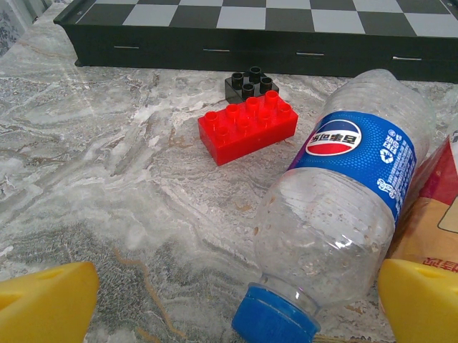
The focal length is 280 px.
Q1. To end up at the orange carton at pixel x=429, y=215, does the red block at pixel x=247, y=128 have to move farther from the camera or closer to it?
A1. Closer.

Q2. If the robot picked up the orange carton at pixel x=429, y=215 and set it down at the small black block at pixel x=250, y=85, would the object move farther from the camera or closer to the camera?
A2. Farther.

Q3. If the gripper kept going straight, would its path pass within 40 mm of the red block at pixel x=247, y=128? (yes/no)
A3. Yes.

